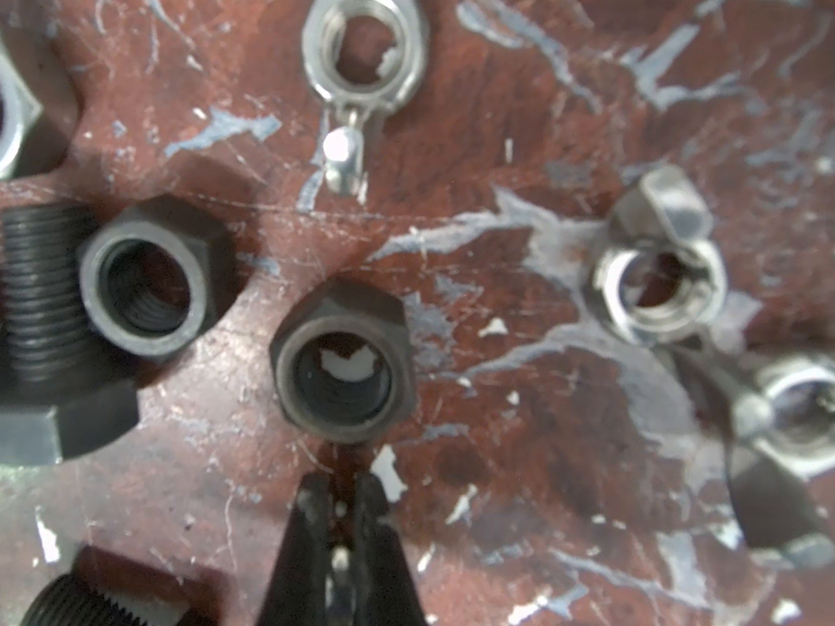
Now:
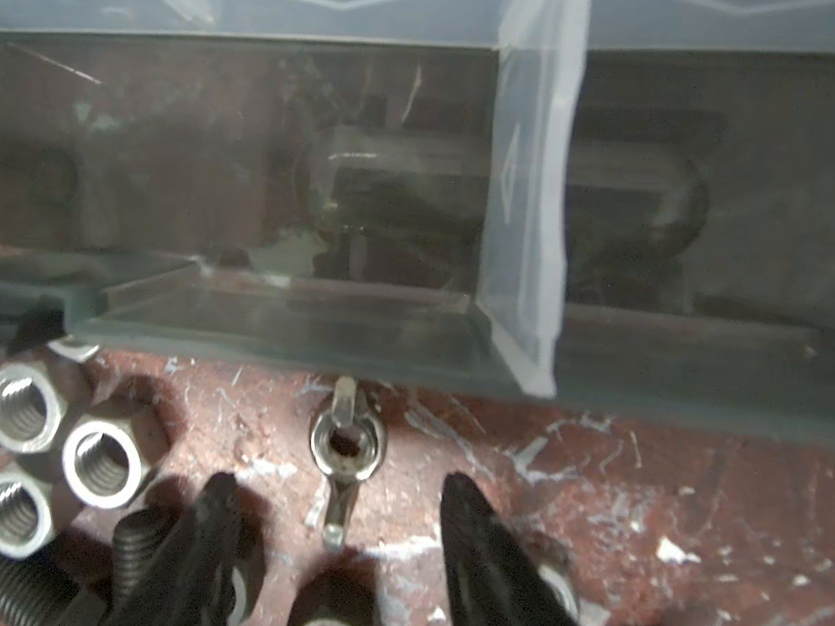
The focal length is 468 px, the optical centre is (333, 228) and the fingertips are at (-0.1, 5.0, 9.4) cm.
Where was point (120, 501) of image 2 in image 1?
out of view
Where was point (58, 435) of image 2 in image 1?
out of view
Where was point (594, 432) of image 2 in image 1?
[782, 6]
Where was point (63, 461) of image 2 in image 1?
out of view
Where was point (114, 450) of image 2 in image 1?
out of view
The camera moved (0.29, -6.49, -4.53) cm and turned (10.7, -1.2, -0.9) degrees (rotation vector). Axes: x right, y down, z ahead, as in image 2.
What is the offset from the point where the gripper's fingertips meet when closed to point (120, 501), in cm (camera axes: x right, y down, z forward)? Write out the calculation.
Match in image 1: out of view, so can't triangulate
Depth by eye ~ 12.5 cm
Right of the camera ~ -5.7 cm
Down from the camera ~ 6.8 cm
From the fingertips = (right, down, depth) - fingertips = (-5.7, 6.8, 12.5) - (-0.1, 5.0, 9.4) = (-5.6, 1.8, 3.1) cm
Between the fingers? no
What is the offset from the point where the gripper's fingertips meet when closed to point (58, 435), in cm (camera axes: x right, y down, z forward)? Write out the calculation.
Match in image 1: out of view, so can't triangulate
Depth by eye ~ 12.8 cm
Right of the camera ~ -7.5 cm
Down from the camera ~ 5.3 cm
From the fingertips = (right, down, depth) - fingertips = (-7.5, 5.3, 12.8) - (-0.1, 5.0, 9.4) = (-7.4, 0.3, 3.4) cm
Between the fingers? no
